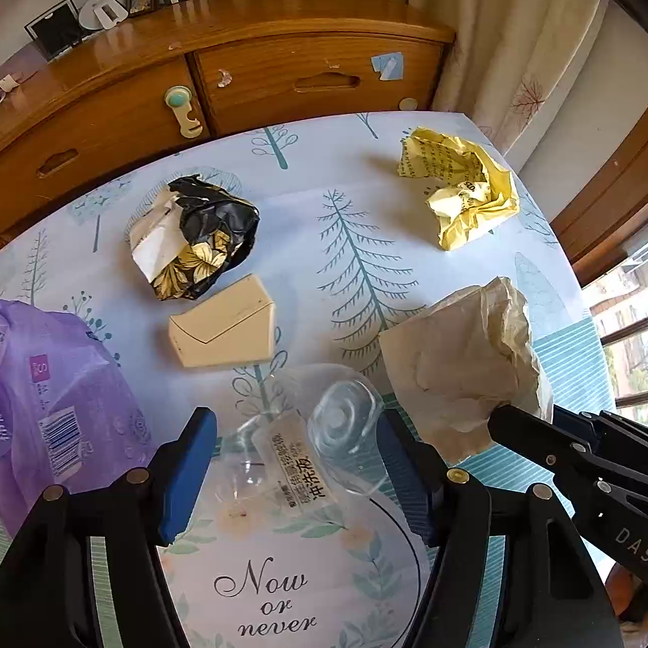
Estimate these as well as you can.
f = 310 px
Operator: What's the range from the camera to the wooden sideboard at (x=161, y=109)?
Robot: 30.1 cm.
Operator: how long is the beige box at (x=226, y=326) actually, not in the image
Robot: 5.9 cm.
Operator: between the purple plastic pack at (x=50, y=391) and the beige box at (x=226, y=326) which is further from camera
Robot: The beige box.
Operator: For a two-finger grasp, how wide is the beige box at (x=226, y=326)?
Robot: 4.2 cm.
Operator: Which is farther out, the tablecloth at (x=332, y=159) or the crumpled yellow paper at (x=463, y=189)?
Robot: The tablecloth.
